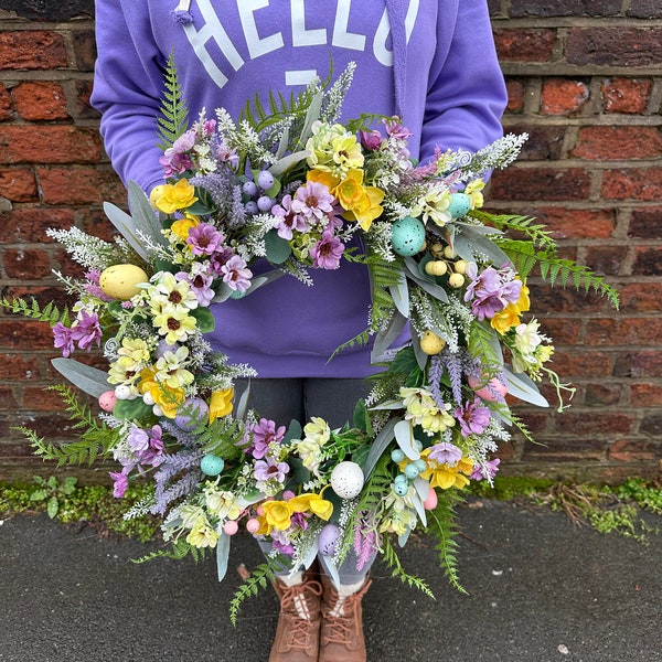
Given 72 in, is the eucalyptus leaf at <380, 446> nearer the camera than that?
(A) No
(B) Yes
B
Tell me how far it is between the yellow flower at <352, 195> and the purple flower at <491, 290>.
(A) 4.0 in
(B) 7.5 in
B
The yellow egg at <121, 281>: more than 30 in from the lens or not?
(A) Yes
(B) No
A
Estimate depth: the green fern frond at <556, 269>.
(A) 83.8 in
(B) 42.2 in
B
